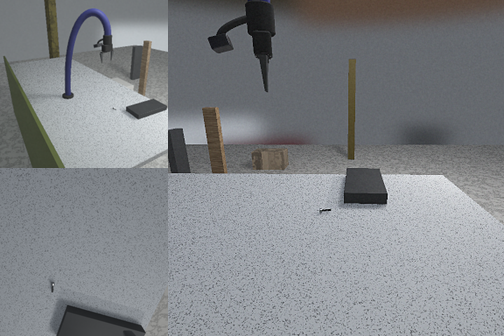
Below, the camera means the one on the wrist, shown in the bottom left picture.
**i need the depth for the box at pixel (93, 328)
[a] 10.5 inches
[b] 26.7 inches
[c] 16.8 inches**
c

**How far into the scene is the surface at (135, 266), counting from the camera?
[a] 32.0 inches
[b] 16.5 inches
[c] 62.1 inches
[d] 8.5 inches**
b

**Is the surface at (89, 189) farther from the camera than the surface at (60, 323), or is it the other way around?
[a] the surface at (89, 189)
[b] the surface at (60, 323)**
b

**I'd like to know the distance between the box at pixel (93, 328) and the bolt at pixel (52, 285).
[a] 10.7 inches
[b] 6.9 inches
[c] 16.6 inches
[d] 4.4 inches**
b

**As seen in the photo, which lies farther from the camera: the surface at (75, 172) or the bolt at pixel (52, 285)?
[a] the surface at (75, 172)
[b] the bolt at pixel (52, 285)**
b

